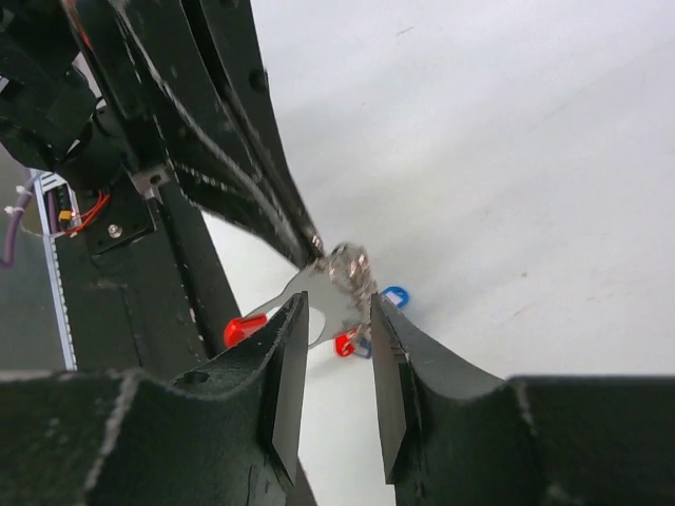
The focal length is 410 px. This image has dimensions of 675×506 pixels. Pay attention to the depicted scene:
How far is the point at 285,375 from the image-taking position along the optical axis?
0.288 feet

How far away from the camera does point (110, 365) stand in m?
0.381

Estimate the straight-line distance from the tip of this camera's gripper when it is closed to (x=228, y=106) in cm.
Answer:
9.7

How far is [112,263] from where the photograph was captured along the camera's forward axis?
1.394 feet

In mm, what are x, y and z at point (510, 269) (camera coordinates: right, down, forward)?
(156, 13, 381)

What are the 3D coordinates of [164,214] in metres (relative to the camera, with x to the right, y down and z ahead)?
(-0.194, -0.045, 0.447)

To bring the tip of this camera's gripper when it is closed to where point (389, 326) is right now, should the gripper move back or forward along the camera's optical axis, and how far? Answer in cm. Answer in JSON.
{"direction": "back", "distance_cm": 4.1}

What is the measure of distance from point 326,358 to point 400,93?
12.22 inches

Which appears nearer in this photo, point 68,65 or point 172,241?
point 68,65

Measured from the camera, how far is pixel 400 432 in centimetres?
7.2

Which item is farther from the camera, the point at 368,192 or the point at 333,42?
the point at 333,42

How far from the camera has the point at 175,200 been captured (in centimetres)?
45.7

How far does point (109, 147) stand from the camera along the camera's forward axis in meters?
0.436

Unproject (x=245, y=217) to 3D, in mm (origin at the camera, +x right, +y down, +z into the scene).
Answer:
(-49, -19, 209)

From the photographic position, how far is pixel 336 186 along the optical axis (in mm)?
436

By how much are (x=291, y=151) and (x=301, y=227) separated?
293 mm

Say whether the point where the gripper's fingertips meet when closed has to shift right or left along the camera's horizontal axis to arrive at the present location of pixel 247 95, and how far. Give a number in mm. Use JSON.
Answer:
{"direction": "left", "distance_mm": 39}

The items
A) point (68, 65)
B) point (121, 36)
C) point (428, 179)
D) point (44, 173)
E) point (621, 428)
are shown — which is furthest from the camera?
point (44, 173)

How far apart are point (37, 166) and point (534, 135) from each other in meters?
0.491

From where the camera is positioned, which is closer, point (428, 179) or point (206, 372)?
point (206, 372)

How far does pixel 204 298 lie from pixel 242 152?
0.856 feet

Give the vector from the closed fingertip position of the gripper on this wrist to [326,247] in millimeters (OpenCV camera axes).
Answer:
(-14, -25, 260)

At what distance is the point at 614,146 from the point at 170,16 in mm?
436

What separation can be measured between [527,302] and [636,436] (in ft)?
1.201

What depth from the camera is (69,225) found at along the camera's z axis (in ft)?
1.472

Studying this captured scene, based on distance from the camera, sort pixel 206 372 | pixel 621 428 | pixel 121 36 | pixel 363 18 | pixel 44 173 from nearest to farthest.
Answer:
1. pixel 621 428
2. pixel 206 372
3. pixel 121 36
4. pixel 44 173
5. pixel 363 18

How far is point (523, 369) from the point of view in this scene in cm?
34.5
